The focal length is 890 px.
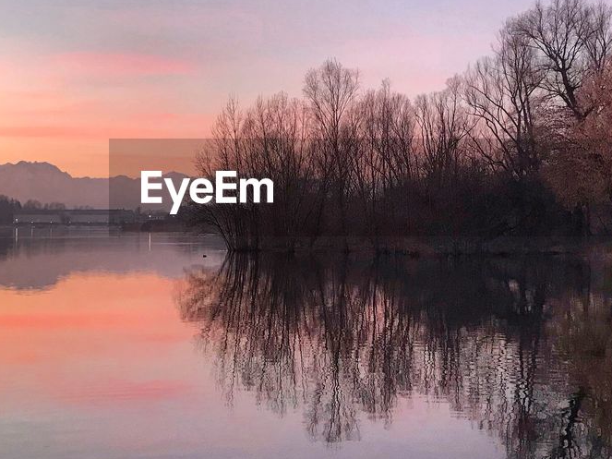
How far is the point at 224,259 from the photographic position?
2224 inches

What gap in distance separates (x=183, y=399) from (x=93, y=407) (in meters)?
1.10

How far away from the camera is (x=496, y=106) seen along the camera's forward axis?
2703 inches

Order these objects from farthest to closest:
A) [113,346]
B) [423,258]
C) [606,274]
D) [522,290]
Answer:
[423,258], [606,274], [522,290], [113,346]

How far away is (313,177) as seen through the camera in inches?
2578

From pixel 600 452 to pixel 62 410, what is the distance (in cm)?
571

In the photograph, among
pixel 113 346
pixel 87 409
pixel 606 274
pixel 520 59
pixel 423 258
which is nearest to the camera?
pixel 87 409

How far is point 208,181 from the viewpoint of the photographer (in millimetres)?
63734

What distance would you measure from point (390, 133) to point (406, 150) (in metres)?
1.93

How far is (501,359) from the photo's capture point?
13554mm

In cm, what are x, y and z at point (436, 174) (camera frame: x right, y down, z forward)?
(962, -412, 6592)

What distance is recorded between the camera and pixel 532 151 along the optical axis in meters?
61.7

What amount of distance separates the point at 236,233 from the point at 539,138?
21561 mm

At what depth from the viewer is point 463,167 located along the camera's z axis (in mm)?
66197

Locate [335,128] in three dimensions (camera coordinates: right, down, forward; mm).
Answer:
(2290, -7841, 68960)

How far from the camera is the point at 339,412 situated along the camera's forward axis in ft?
33.1

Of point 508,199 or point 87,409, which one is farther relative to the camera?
point 508,199

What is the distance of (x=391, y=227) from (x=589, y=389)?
51202mm

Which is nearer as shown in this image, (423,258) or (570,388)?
(570,388)

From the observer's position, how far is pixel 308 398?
1086cm

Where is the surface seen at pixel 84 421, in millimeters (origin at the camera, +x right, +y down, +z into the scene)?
(-2369, 2047, 9558)

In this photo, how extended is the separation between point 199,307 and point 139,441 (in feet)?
46.7

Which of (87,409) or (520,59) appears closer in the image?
(87,409)
